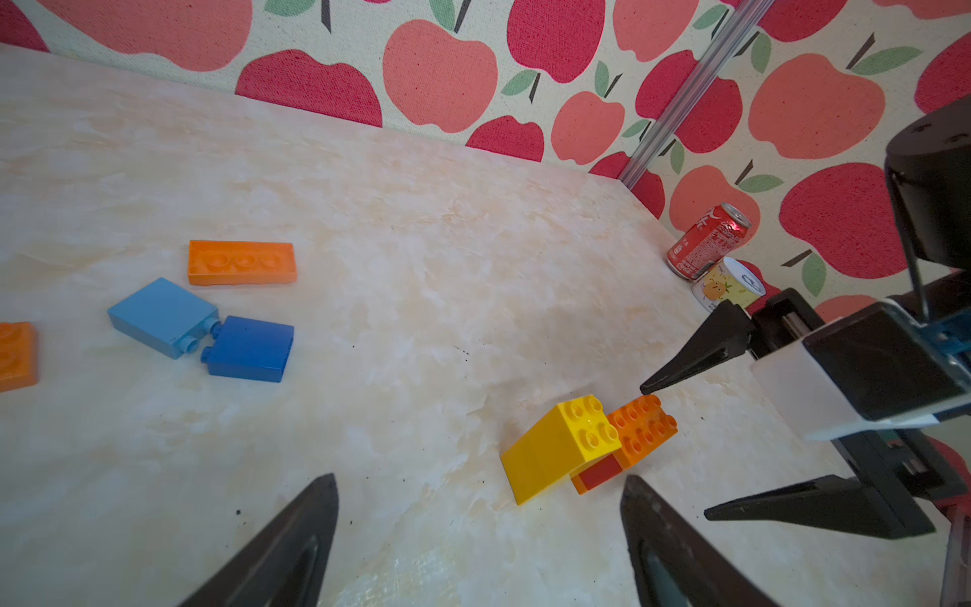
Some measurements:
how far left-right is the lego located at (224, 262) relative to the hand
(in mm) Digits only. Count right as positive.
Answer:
-179
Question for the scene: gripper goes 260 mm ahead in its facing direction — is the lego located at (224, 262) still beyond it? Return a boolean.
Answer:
false
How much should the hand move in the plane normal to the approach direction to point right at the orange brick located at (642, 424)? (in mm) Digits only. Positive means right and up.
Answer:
[116, -97]
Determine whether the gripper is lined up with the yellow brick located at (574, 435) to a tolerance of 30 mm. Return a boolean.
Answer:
false
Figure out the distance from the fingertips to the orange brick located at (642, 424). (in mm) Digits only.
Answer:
190
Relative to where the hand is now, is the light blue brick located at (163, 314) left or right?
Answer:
left
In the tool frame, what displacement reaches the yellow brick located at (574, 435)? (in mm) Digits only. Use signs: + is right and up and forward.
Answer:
[53, -60, 73]
